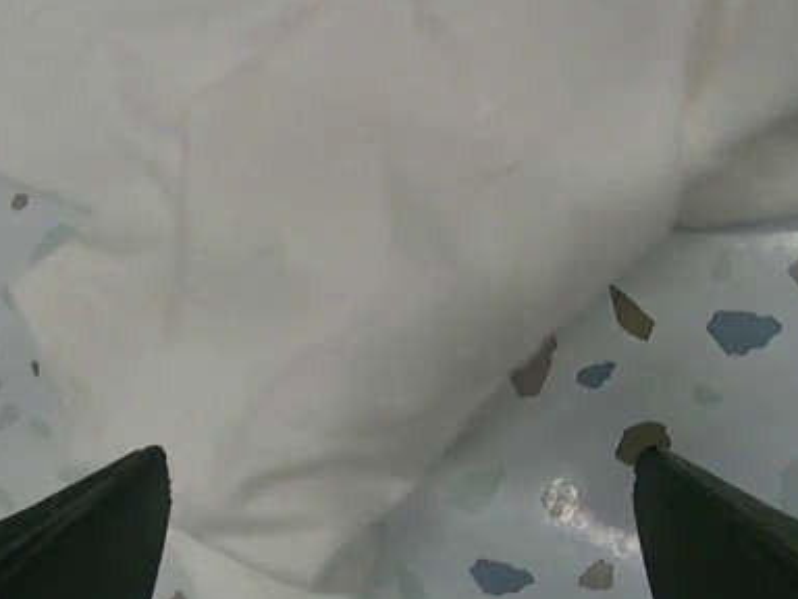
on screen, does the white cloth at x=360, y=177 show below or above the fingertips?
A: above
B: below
A

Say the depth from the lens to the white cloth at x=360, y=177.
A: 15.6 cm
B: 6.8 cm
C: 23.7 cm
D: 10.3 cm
C

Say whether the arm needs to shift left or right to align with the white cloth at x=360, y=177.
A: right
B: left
B

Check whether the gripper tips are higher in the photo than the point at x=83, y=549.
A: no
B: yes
B

